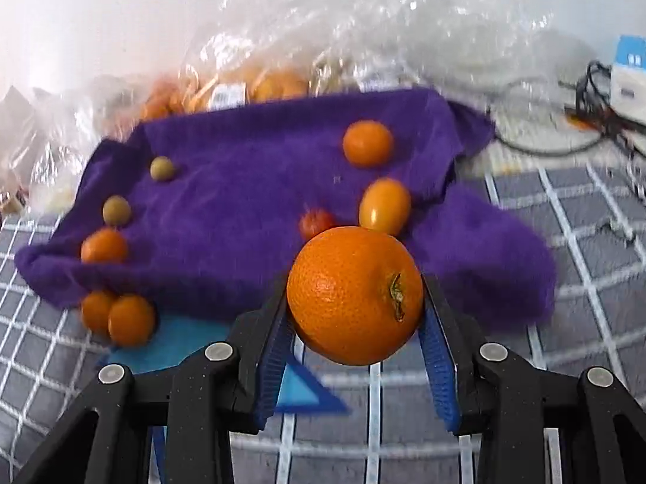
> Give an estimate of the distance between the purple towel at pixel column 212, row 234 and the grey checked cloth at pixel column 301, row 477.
~0.183 m.
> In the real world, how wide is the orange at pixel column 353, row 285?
~0.039 m.
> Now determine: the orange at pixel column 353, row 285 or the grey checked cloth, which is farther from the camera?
The grey checked cloth.
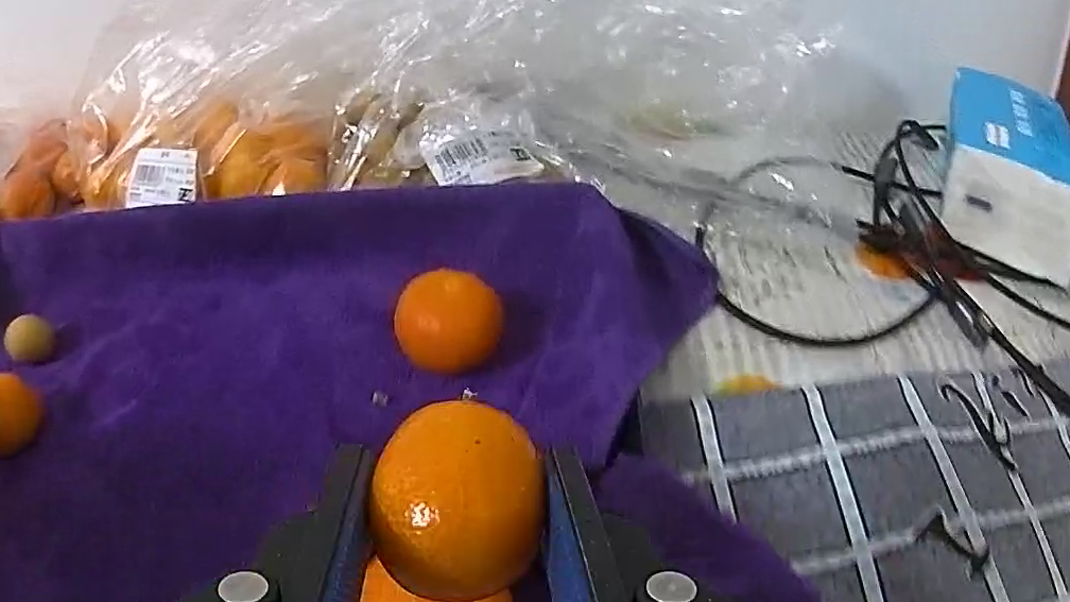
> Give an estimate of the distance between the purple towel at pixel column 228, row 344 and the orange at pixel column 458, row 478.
~0.189 m.
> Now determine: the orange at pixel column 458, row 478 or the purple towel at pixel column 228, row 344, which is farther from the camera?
The purple towel.
